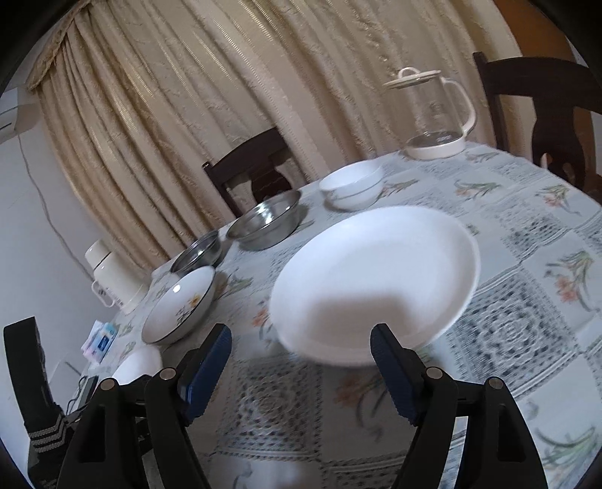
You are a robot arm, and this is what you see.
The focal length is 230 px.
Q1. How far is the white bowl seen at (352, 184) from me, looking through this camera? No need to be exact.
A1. 32 cm

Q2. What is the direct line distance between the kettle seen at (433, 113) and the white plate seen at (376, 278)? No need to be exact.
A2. 44 cm

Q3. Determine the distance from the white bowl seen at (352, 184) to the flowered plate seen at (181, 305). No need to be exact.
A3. 37 cm

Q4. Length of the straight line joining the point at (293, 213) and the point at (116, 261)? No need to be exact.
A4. 59 cm

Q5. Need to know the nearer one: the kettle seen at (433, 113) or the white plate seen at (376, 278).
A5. the white plate

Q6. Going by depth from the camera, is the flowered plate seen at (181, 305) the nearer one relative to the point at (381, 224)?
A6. nope

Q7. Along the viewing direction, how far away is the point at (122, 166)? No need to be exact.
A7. 73 cm

